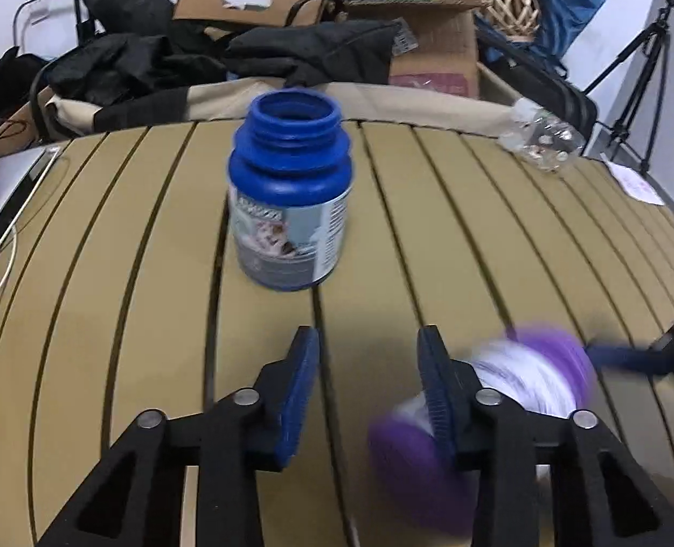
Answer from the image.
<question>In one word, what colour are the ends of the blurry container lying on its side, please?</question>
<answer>Purple</answer>
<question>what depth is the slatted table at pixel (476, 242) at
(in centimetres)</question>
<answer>23.0 centimetres</answer>
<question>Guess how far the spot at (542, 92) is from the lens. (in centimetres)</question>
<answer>37.6 centimetres</answer>
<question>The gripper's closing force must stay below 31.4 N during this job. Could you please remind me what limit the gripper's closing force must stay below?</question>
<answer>The gripper's closing force must stay below 31.4 N.</answer>
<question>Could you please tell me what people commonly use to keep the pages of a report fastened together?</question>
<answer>A stapler or paper clip</answer>
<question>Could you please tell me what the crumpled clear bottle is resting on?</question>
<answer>The crumpled clear bottle is resting on the slatted table.</answer>
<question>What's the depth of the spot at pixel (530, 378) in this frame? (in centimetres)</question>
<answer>10.0 centimetres</answer>
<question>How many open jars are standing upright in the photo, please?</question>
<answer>There is one open jar standing upright.</answer>
